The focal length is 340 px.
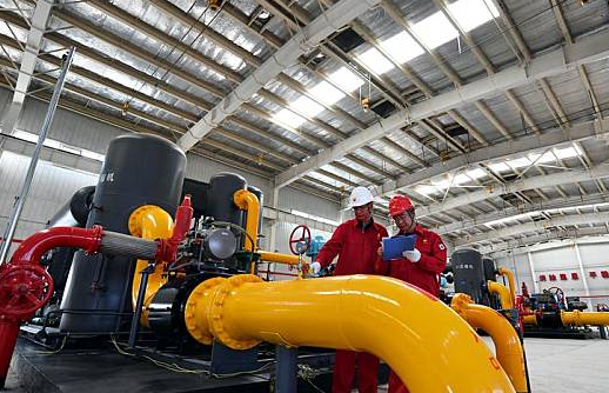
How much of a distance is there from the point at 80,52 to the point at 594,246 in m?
23.8

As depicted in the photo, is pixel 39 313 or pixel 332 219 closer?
pixel 39 313

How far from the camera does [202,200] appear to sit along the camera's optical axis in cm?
571

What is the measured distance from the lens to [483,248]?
2020 cm

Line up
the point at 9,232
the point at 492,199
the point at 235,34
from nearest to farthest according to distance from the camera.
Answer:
the point at 9,232 → the point at 235,34 → the point at 492,199

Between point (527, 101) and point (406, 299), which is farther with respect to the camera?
point (527, 101)

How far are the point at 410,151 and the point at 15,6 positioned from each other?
9.59m

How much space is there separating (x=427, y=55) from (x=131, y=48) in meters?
5.88

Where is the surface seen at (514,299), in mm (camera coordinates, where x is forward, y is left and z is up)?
(7440, -4825, -2362)

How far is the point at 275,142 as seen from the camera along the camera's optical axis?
10.4m

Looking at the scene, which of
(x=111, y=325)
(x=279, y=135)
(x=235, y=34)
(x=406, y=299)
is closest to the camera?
(x=406, y=299)

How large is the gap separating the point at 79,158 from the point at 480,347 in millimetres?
9874

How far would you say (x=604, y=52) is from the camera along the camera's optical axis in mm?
5532

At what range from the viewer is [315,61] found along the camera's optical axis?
7.09 metres

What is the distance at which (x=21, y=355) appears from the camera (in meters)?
2.66

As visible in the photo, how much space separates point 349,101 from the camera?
832 cm

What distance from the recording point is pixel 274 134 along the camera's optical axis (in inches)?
386

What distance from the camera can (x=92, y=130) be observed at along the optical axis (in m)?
9.15

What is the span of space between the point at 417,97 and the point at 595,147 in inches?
238

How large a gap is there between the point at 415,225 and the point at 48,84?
8.17m

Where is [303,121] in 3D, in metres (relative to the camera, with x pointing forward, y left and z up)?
(9.04, -0.01, 1.99)

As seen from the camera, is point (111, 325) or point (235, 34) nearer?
point (111, 325)

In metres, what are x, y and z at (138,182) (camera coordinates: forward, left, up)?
(3.77, 1.81, 0.14)
